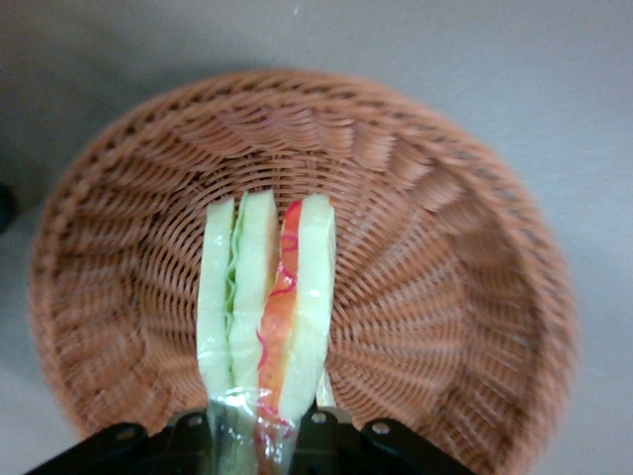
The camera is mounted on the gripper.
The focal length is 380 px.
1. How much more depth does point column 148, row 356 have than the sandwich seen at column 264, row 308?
~12.3 centimetres
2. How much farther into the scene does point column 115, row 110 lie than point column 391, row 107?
~6.5 centimetres
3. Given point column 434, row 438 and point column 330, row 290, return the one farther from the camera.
Point column 434, row 438
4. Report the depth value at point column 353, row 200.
~21.5 centimetres
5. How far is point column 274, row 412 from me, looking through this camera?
~11.7 centimetres
